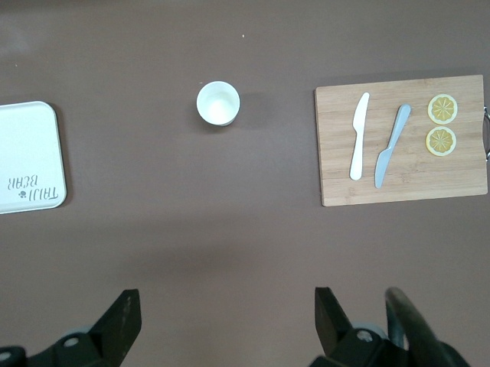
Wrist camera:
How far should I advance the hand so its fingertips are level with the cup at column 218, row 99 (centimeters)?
The fingertips would draw level with the cup at column 218, row 99 after a forward move of 40.7 centimeters.
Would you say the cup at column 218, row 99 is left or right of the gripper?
Relative to my fingers, the cup at column 218, row 99 is on my left.
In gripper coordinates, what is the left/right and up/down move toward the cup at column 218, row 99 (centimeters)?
Aligning the claw with the cup at column 218, row 99 in the gripper frame takes 3.8 centimeters left and 17.1 centimeters up.
